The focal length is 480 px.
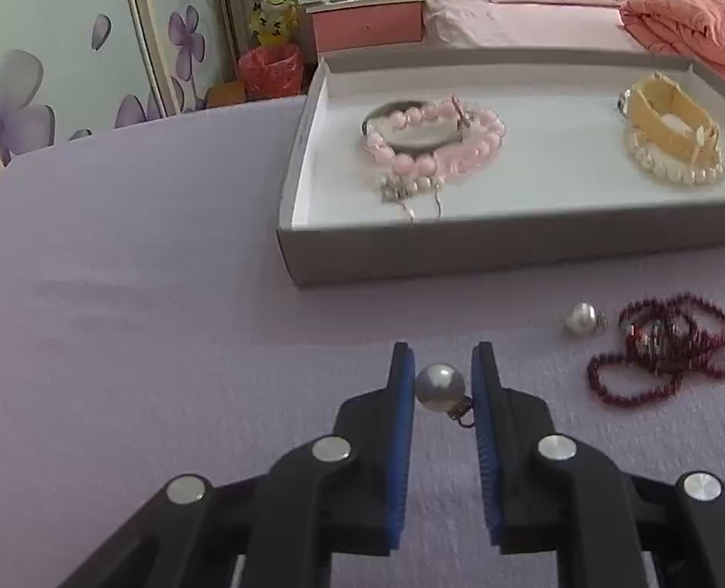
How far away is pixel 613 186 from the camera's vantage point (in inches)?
9.56

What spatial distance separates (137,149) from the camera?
1.133 feet

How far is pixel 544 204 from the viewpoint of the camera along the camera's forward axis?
0.239 meters

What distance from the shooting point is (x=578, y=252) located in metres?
0.203

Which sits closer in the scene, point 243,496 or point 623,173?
point 243,496

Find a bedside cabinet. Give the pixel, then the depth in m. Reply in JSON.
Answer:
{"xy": [364, 24], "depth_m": 1.651}

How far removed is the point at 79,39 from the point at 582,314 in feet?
3.891

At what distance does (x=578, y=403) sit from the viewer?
16.4 centimetres

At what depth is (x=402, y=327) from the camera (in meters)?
0.201

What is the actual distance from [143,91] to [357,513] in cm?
145.0

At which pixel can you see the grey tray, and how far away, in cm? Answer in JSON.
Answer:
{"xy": [562, 245], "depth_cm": 19.9}

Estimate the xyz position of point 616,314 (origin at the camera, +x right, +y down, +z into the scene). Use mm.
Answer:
(110, 11, 187)

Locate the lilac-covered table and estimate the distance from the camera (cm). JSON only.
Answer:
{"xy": [97, 357], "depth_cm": 20.9}

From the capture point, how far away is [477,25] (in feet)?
4.216

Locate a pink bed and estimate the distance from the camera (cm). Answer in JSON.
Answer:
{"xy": [561, 15], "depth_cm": 132.3}

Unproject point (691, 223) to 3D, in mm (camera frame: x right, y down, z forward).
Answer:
(157, -31, 187)

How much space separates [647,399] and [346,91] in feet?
0.974

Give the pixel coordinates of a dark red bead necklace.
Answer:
[667, 353]

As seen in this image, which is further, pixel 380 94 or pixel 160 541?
pixel 380 94

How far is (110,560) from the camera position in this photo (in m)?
0.054

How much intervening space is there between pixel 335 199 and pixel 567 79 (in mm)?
225

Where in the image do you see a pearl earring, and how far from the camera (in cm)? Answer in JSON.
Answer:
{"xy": [442, 386], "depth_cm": 12.2}

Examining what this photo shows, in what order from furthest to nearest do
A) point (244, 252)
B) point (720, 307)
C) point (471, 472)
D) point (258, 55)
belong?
point (258, 55), point (244, 252), point (720, 307), point (471, 472)
